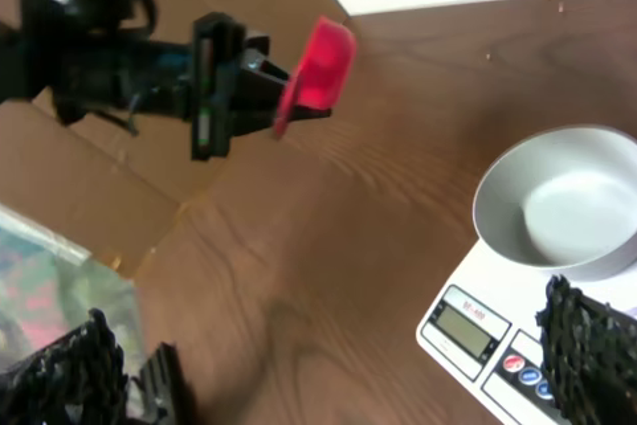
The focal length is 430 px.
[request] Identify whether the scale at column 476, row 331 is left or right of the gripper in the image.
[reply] Right
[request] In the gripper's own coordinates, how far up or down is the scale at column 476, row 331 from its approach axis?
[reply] Down: 18.4 cm
